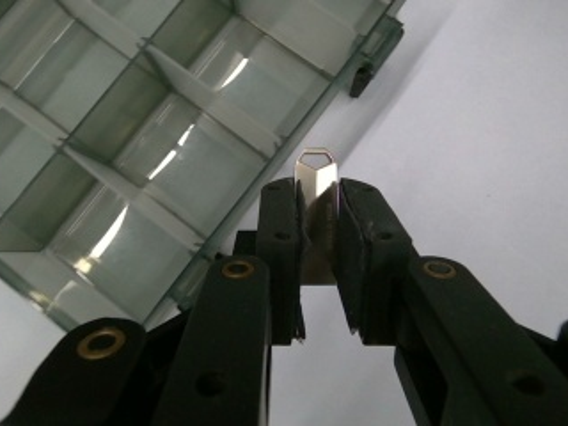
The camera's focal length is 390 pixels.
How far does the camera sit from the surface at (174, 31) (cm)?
I'd estimate 15.4 cm.

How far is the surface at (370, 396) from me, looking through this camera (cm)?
Close to 16.8 cm.

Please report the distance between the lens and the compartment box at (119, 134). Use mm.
168 mm, roughly.

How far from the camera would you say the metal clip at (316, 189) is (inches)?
Close to 3.9 in.

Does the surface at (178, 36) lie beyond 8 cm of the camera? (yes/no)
Yes

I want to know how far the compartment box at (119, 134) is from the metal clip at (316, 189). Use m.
About 0.109 m, straight-line.

